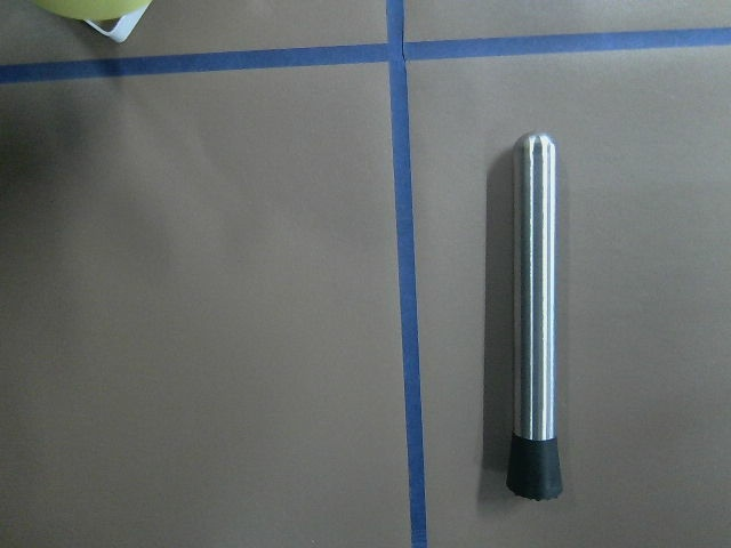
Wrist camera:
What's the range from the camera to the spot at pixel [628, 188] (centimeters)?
31.2
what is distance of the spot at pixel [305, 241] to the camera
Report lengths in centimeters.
31.2
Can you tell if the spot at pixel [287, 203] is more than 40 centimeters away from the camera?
nope
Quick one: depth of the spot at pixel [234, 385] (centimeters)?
32.2
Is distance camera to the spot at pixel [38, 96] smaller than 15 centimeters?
nope
